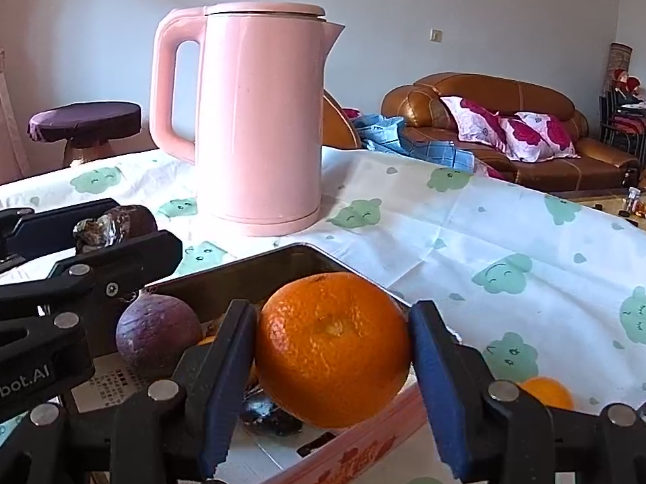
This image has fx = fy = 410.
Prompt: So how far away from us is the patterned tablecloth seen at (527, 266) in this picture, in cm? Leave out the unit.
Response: 36.4

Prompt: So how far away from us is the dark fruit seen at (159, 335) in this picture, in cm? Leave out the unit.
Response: 19.9

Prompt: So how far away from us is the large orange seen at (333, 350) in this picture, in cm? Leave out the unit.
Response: 10.0

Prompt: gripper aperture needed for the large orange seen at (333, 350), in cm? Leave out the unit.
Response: 4.2

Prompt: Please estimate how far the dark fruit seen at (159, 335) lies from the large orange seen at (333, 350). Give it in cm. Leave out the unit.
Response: 13.9

